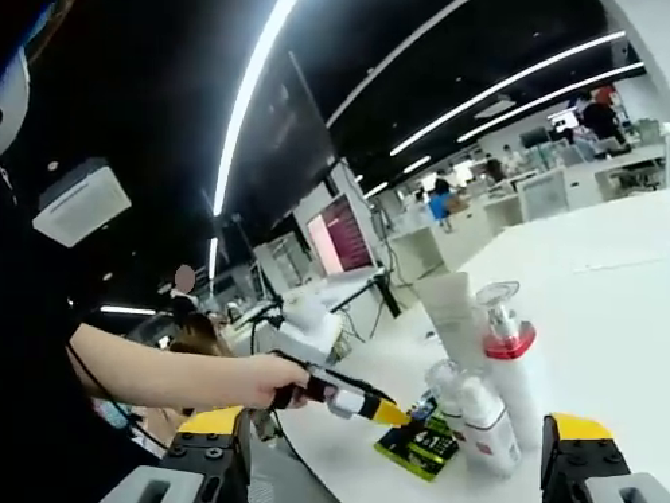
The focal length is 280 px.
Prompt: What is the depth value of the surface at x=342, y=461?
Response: 30.1 cm

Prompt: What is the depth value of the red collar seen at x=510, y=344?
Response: 16.8 cm

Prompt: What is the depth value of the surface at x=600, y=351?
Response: 21.1 cm

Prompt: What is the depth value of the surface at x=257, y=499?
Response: 21.0 cm

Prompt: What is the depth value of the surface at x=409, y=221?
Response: 356.6 cm

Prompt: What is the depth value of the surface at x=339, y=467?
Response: 29.2 cm

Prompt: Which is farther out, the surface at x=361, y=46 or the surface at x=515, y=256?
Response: the surface at x=361, y=46

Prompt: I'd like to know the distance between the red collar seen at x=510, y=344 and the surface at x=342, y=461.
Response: 27.9 cm

